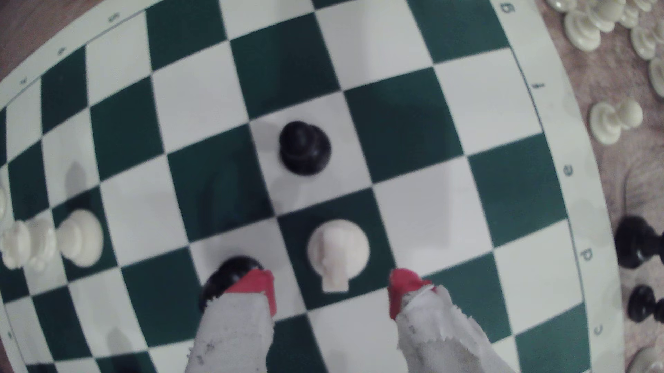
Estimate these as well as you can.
Q: depth of pixel (x=464, y=95)
A: 0.155 metres.
Q: Distance from pixel (x=145, y=277) to pixel (x=69, y=19)?
A: 0.146 metres.
Q: Range to pixel (x=278, y=338)?
A: 0.151 metres.
